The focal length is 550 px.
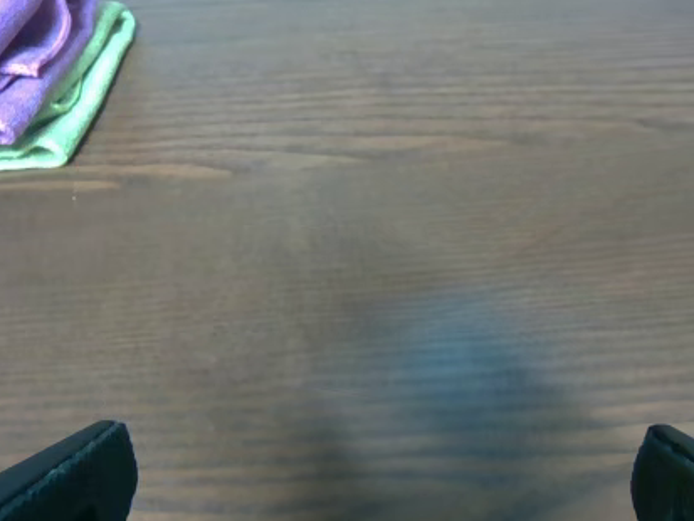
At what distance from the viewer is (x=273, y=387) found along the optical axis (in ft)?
0.745

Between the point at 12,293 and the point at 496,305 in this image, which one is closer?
the point at 496,305

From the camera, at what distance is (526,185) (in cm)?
28.9

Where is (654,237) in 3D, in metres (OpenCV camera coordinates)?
(0.153, -0.011, 0.261)

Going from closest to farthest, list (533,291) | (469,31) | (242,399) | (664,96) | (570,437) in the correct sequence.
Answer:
(570,437)
(242,399)
(533,291)
(664,96)
(469,31)

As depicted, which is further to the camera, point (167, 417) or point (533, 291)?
point (533, 291)

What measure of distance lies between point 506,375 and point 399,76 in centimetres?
21.8

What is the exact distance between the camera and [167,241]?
281 millimetres

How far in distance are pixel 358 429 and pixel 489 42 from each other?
11.31 inches

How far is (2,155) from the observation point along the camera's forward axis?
0.314m

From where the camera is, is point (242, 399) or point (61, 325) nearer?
point (242, 399)

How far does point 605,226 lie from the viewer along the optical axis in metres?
0.268

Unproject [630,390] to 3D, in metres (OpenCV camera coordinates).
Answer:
(0.115, 0.053, 0.214)

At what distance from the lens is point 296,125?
332mm

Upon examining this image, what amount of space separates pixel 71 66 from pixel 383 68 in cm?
19.1

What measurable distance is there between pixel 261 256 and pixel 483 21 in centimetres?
25.6

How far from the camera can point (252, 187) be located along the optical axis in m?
0.301

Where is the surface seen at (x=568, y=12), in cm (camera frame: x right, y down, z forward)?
(16.5, -18.5, 39.4)

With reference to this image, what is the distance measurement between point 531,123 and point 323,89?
13.2 centimetres

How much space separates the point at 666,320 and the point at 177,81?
32.2cm

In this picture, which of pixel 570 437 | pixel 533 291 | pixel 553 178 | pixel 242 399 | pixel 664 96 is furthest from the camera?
pixel 664 96

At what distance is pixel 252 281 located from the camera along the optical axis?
261mm

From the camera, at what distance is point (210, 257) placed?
272mm
